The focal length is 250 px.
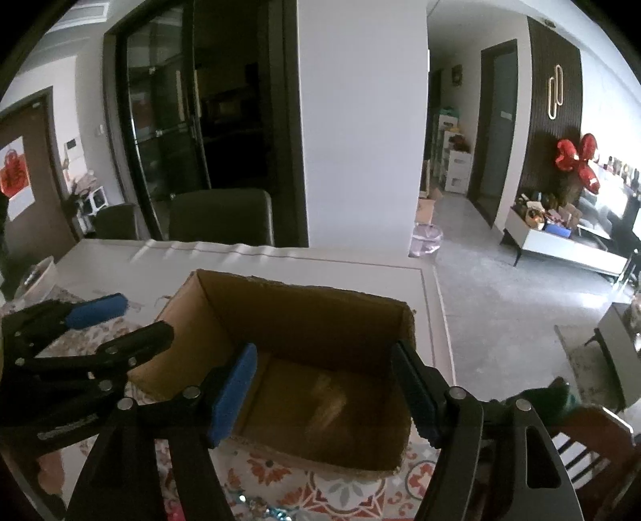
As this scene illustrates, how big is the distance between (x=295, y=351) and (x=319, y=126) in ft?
3.577

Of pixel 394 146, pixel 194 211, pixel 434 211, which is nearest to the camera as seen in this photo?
pixel 194 211

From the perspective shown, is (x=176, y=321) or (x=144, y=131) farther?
(x=144, y=131)

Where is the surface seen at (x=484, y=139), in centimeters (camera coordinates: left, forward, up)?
(-198.6, 225.0, 169.9)

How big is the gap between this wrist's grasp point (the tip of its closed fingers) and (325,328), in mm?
127

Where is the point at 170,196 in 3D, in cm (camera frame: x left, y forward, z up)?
(117.5, 155.2, 60.2)

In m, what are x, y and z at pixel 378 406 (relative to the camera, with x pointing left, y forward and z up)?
(-0.066, 0.266, -0.158)

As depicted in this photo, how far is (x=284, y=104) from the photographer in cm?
106.9

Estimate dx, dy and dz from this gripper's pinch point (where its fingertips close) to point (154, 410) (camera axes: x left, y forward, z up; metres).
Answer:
(0.062, -0.066, -0.011)

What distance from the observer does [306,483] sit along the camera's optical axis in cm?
20.3

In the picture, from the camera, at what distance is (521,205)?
5.044 ft

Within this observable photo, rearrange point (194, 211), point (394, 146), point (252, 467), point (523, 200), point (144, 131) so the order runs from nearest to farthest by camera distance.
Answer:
point (252, 467)
point (194, 211)
point (394, 146)
point (144, 131)
point (523, 200)

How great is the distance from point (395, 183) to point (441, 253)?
934 mm

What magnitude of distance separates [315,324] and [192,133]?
157.3cm

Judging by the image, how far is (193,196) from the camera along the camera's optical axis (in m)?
0.635

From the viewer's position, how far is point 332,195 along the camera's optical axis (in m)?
1.259

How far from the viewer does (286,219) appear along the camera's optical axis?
1.499 m

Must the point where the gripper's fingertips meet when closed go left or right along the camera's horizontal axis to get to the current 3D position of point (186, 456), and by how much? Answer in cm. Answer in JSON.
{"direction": "left", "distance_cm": 4.1}

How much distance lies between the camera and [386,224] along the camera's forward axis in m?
1.317

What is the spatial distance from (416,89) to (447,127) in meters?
2.856

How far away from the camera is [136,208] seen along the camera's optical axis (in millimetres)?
658

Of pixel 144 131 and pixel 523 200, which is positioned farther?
pixel 523 200

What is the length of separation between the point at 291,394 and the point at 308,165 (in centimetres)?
113.7

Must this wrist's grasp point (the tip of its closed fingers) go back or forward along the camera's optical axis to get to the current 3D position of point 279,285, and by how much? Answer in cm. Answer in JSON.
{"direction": "forward", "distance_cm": 10.7}

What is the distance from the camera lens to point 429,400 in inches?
3.00

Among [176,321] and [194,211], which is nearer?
[176,321]

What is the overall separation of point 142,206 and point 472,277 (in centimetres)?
267.8
